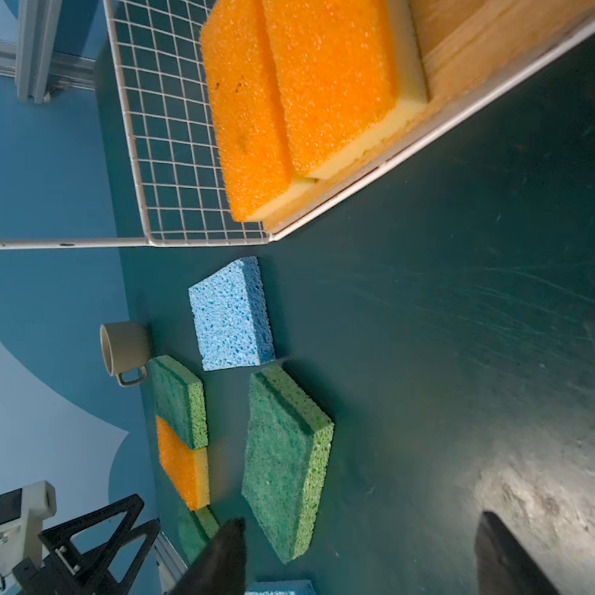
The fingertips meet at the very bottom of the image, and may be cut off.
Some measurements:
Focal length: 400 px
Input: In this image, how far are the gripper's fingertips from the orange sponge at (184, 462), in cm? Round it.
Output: 41
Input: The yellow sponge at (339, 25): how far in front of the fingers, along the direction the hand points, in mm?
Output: 126
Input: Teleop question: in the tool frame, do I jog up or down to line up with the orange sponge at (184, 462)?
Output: down
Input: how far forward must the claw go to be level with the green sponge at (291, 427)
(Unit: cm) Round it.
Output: 13
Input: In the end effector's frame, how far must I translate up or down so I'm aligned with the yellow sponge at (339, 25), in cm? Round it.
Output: up 11
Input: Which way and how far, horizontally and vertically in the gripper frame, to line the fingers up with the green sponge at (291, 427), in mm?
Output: left 37, down 79
